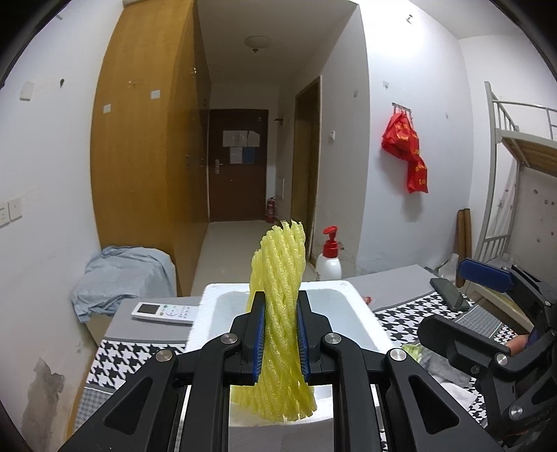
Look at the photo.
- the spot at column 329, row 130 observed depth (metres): 1.71
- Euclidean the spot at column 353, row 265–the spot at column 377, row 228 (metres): 0.34
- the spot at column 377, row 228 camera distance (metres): 1.45
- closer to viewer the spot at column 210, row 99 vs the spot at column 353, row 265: spot at column 353, row 265
